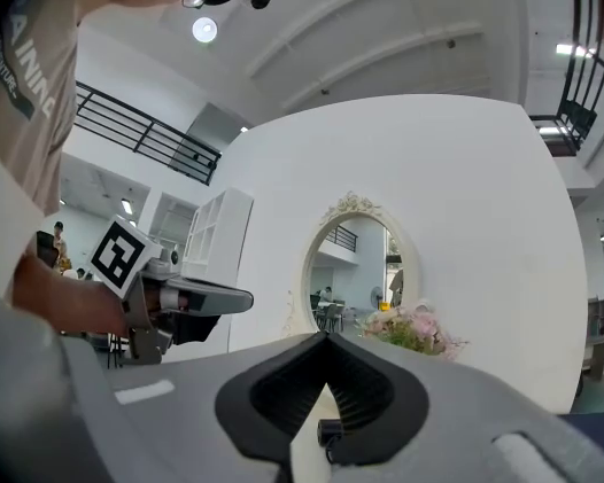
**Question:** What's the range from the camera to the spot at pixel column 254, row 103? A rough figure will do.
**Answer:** 3.60 meters

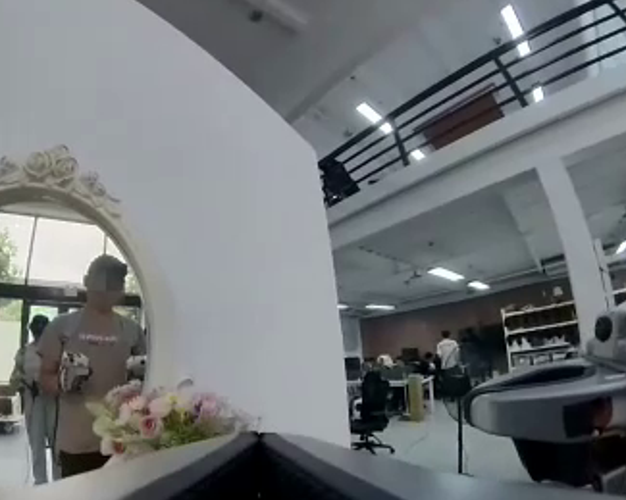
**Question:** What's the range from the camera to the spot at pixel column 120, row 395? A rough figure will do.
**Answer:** 0.39 meters

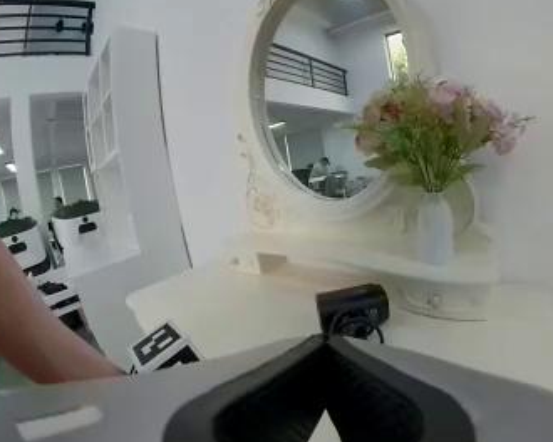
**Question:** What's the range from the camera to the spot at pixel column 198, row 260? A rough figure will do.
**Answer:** 1.29 meters

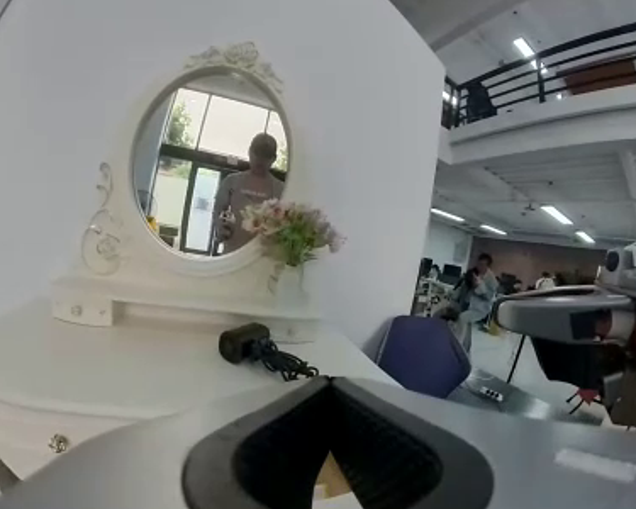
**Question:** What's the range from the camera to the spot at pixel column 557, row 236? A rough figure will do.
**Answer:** 4.56 meters

